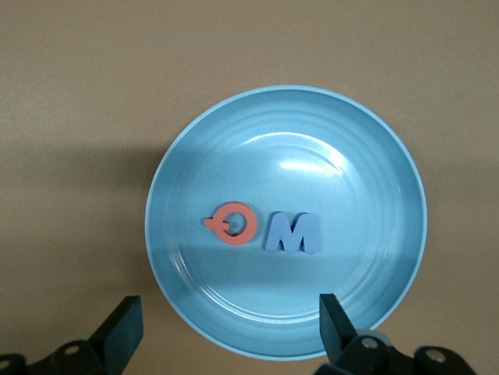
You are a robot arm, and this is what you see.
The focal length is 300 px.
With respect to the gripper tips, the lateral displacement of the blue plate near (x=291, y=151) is four centimetres to the right.
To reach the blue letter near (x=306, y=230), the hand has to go right.
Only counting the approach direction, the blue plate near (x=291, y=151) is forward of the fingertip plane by seven centimetres.
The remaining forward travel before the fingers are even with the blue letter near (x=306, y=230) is seven centimetres.
